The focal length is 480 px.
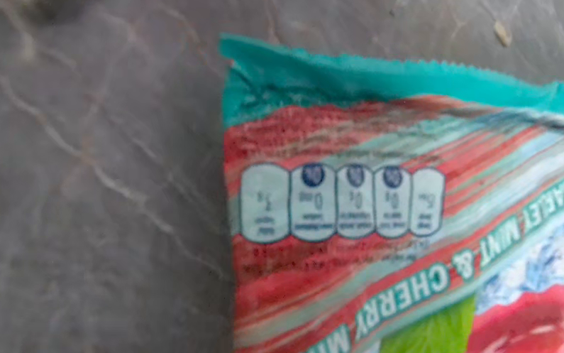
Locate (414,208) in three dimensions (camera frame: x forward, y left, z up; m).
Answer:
(0.093, -0.026, -0.006)

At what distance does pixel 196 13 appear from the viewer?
0.091 meters

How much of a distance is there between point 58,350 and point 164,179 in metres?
0.032

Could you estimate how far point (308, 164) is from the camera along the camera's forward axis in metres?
0.085

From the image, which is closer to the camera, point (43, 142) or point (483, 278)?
point (43, 142)

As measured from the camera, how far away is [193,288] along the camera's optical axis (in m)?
0.090

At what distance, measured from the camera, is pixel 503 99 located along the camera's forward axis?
11.1cm

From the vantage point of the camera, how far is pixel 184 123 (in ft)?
0.293

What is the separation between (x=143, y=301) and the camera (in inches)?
3.36

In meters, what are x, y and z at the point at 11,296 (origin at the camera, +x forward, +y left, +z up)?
(0.075, 0.043, -0.018)

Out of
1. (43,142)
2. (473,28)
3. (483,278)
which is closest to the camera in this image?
(43,142)

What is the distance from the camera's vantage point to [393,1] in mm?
114

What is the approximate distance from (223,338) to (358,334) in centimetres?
2.7

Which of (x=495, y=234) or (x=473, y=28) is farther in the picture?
(x=473, y=28)

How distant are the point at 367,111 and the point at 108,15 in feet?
0.158

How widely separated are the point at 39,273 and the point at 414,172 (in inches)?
2.73

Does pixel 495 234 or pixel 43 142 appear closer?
pixel 43 142

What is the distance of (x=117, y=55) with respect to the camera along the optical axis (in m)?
0.084

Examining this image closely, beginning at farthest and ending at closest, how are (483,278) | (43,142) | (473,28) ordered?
(473,28) → (483,278) → (43,142)

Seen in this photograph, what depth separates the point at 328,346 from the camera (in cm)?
8.3

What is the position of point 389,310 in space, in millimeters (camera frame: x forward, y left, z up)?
(89, -21, -24)

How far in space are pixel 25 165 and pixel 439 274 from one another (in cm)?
7.8

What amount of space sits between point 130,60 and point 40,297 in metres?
0.040
